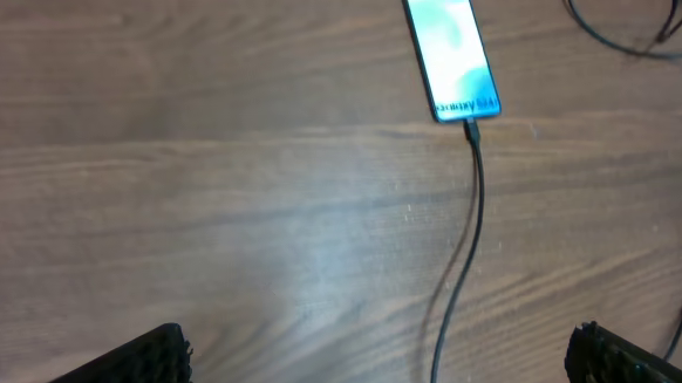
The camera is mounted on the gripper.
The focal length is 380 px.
Q: Move the end effector until it points at the phone at x=456, y=57 — how far in each direction, sideways and vertical in meters? Digits only. Count right and down as positive.
A: [0.088, -0.042]
Q: How far in front of the tool tip does the phone at x=456, y=57 sit along the gripper's pointing direction, ignoring sideways offset in meters? Digits only.
A: 0.352
